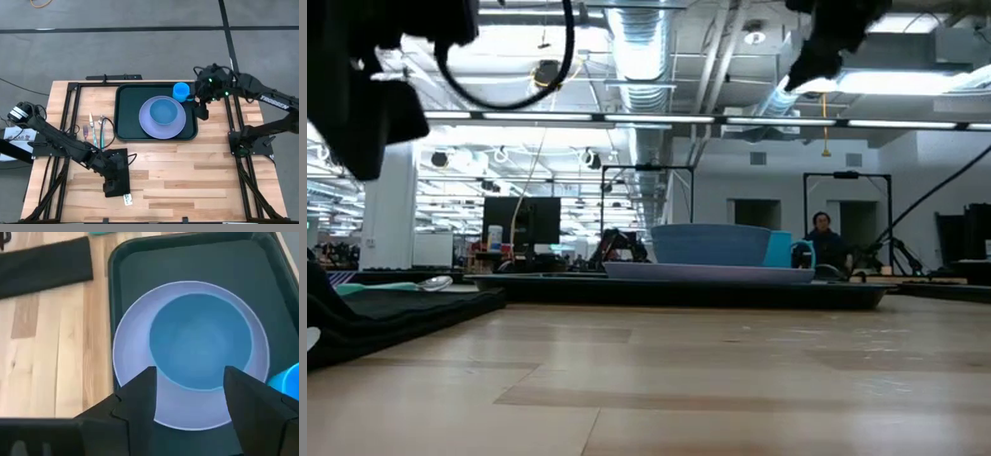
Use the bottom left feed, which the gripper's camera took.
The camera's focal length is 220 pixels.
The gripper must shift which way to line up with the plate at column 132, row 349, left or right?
Left, judging by the image.

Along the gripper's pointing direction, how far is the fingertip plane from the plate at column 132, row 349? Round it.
The plate at column 132, row 349: 0.25 meters.

